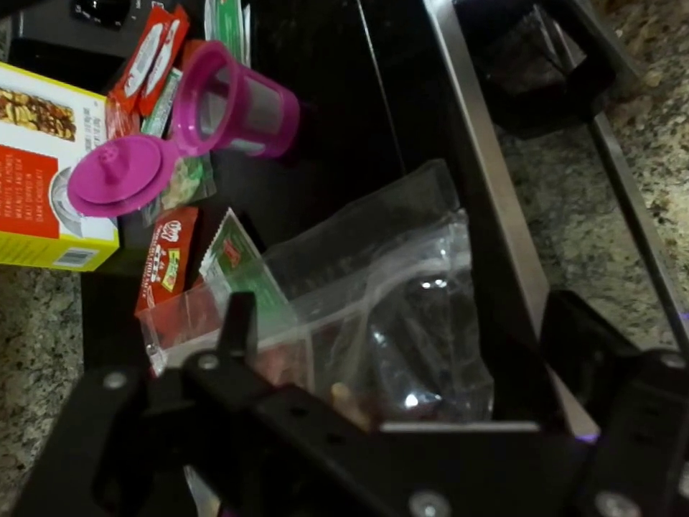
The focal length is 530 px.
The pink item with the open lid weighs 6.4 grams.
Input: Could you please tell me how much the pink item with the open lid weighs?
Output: 6.4 grams
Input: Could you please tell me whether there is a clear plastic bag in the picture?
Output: Yes, there is a clear plastic bag.
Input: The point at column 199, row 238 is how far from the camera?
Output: Roughly 11.9 inches.
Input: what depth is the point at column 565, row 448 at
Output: Roughly 3.8 inches.
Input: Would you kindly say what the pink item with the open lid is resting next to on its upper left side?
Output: Red snack packets
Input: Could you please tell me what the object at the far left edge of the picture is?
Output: A yellow and white snack box
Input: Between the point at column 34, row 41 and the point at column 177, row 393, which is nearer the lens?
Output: The point at column 177, row 393.
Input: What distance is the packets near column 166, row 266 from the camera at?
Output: Roughly 12.4 inches.
